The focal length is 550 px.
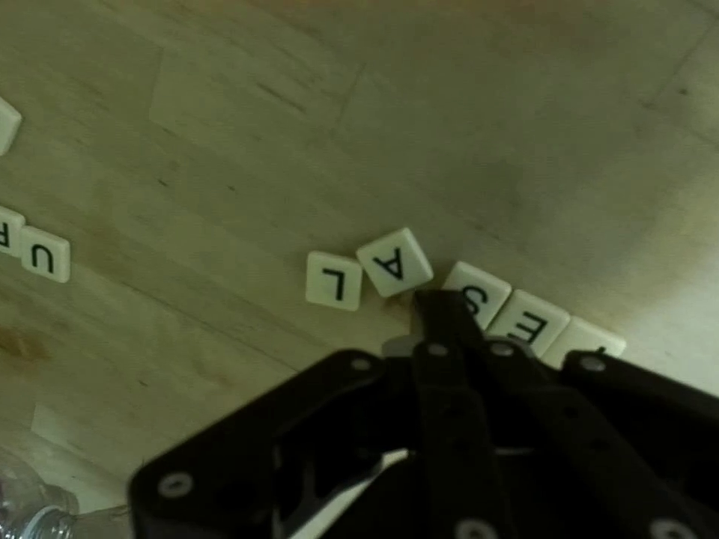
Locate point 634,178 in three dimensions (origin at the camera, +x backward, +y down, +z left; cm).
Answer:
(-15.0, -2.4, -7.3)

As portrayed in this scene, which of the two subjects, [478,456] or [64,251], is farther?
[64,251]

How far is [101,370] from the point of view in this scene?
235mm

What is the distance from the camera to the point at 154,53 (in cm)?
16.1

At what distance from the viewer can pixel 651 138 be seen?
14.5 cm

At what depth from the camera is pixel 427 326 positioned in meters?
0.144

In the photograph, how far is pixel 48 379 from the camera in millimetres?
246

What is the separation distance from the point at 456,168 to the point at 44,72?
13.4 centimetres

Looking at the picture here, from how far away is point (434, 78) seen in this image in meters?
0.149

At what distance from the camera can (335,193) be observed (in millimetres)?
171

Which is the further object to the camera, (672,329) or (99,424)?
(99,424)

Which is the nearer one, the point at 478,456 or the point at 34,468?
the point at 478,456

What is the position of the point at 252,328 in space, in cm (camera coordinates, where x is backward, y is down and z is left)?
(-20.5, 2.2, 4.0)

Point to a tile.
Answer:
(581,341)

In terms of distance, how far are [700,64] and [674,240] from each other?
0.047m

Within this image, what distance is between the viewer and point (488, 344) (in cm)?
13.1

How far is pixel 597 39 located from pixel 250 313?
0.138m

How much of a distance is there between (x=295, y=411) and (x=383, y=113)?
91 millimetres
